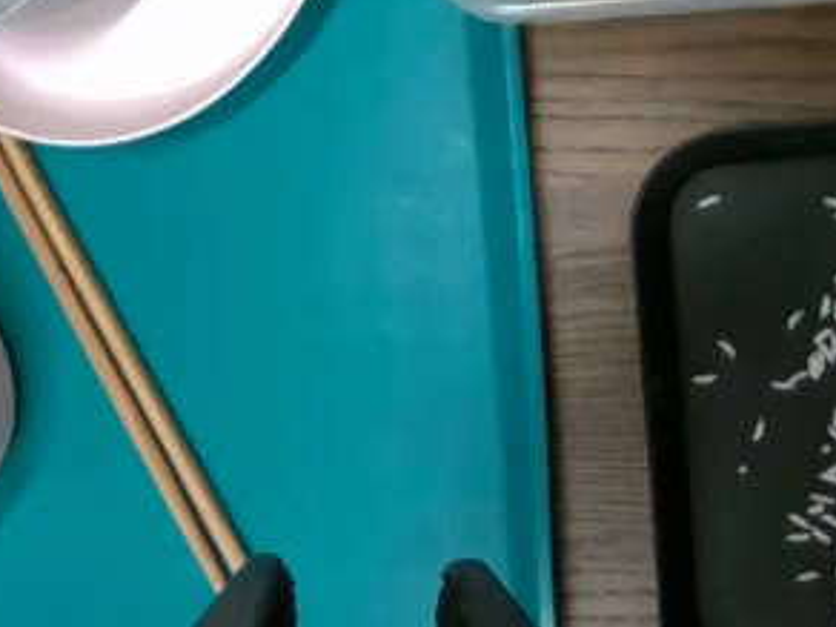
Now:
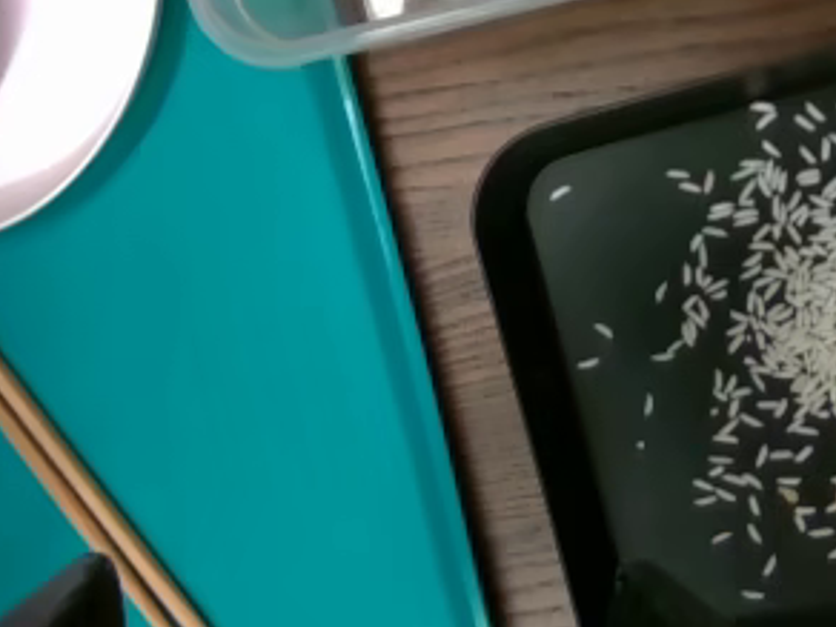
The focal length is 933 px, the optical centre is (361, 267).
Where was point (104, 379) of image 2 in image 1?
[196, 311]
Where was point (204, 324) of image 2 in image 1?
[311, 273]
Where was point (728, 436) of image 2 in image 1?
[835, 476]
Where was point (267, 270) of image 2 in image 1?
[387, 229]
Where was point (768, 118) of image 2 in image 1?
out of view
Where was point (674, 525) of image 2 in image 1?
[760, 556]
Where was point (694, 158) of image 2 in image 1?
out of view
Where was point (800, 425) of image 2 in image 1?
out of view
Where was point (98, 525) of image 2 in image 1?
[164, 456]
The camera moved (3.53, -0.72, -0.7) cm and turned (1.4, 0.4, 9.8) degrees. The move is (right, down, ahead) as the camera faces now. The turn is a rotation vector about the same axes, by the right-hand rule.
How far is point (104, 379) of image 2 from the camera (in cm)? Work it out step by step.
In image 1: (196, 311)
Lens distortion: small
Corrected for the turn = (196, 311) rotated by (-1.4, -0.4, -9.8) degrees = (201, 362)
Disparity in x = 201 − 104 = 97 px
Pixels from centre = 201 − 361 = -160 px
Depth = (focal length × move right − pixels from centre × move ahead) ÷ disparity = (933 × 3.53 − (-160) × (-0.7)) ÷ 97 = (3293.49 − 112) ÷ 97 = 3181.49 ÷ 97 = 32.8 cm
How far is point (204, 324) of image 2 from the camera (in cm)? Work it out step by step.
In image 1: (311, 273)
Lens distortion: small
Corrected for the turn = (311, 273) rotated by (-1.4, -0.4, -9.8) degrees = (308, 305)
Disparity in x = 308 − 204 = 104 px
Pixels from centre = 308 − 361 = -53 px
Depth = (focal length × move right − pixels from centre × move ahead) ÷ disparity = (933 × 3.53 − (-53) × (-0.7)) ÷ 104 = (3293.49 − 37.1) ÷ 104 = 3256.39 ÷ 104 = 31.3 cm
